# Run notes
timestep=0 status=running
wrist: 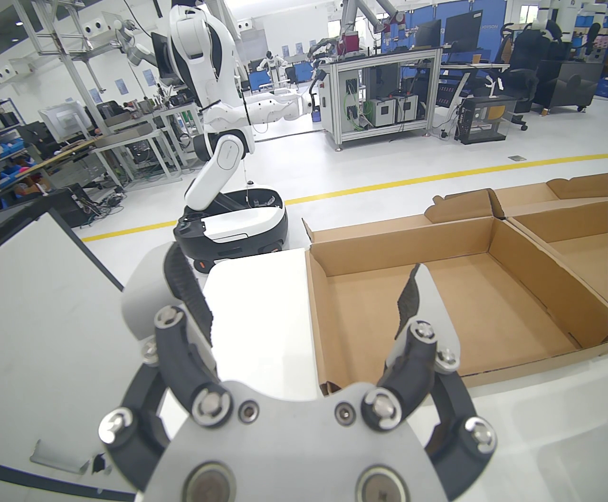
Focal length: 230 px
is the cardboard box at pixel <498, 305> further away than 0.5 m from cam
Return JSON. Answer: {"answer": false}
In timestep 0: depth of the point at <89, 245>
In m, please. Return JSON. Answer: {"answer_m": 2.32}
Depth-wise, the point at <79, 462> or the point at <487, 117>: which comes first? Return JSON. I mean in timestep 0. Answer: {"answer": "point at <79, 462>"}
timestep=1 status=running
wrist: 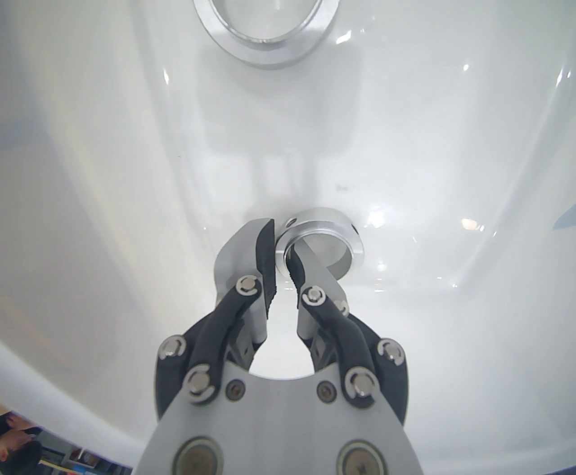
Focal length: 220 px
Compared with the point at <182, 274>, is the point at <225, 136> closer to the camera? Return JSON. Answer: {"answer": true}
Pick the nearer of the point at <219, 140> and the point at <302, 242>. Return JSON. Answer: {"answer": "point at <219, 140>"}
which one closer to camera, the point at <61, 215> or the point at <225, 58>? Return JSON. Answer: {"answer": "point at <225, 58>"}
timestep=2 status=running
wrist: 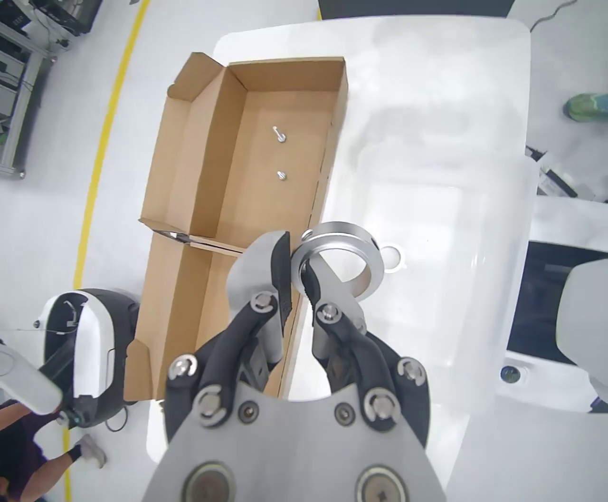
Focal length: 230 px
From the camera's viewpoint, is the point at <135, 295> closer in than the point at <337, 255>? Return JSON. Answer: {"answer": false}
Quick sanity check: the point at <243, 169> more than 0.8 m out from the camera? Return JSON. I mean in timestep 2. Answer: {"answer": false}
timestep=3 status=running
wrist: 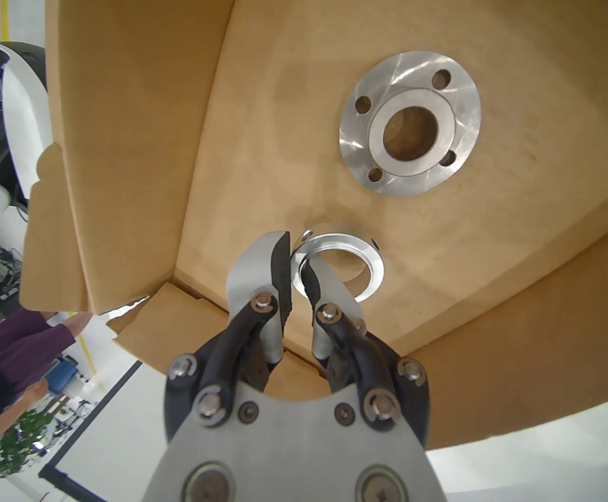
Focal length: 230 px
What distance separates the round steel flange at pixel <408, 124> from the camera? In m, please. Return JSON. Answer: {"answer_m": 0.09}
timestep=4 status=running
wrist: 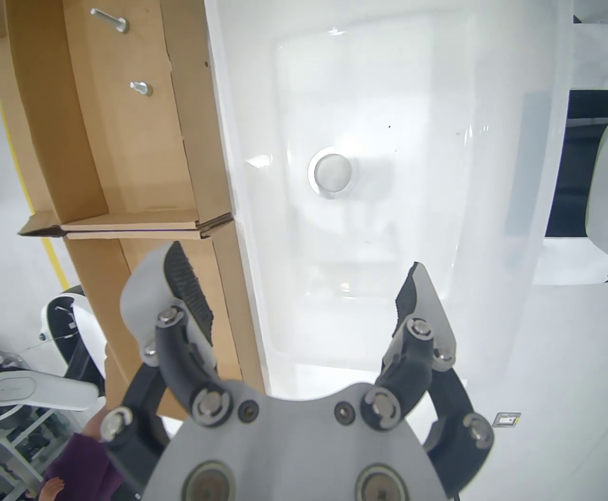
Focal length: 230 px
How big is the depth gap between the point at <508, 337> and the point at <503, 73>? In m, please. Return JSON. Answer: {"answer_m": 0.08}
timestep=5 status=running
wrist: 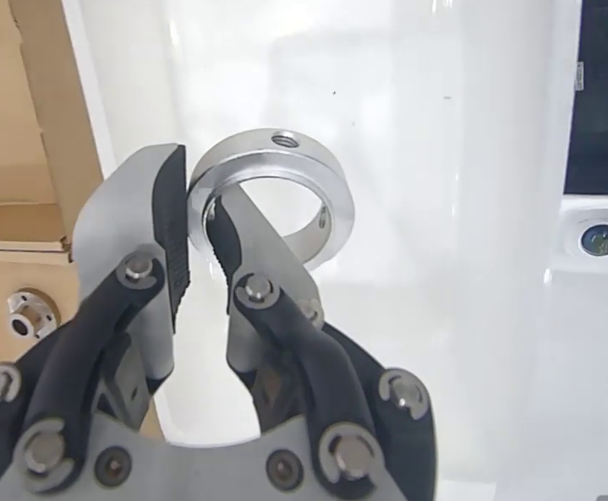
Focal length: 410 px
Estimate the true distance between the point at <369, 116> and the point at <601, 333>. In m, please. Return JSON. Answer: {"answer_m": 1.12}
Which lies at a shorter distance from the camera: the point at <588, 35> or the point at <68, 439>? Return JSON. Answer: {"answer": "point at <68, 439>"}
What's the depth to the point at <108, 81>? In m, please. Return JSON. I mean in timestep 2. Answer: {"answer_m": 1.61}
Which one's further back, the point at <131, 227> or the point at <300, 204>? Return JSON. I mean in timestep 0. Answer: {"answer": "point at <131, 227>"}
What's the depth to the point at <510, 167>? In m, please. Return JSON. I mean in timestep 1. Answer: {"answer_m": 0.10}
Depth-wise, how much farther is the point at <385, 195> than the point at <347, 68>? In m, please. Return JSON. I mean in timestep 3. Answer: {"answer_m": 0.02}
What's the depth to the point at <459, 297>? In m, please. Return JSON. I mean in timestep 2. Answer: {"answer_m": 0.33}
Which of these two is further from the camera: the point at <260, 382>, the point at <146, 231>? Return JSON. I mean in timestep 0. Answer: {"answer": "point at <146, 231>"}
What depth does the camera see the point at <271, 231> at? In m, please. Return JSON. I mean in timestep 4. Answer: {"answer_m": 0.27}
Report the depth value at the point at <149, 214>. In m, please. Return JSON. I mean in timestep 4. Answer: {"answer_m": 0.29}
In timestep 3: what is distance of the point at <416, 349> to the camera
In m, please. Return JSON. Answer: {"answer_m": 0.17}
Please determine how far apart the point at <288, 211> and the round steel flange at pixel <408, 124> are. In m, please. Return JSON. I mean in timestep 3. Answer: {"answer_m": 0.08}
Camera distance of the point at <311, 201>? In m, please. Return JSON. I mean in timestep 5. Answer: {"answer_m": 0.28}
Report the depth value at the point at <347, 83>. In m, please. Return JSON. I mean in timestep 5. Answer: {"answer_m": 0.25}
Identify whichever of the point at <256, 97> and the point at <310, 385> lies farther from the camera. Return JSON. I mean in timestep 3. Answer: {"answer": "point at <310, 385>"}
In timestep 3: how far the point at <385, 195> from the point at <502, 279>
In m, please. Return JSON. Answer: {"answer_m": 0.08}
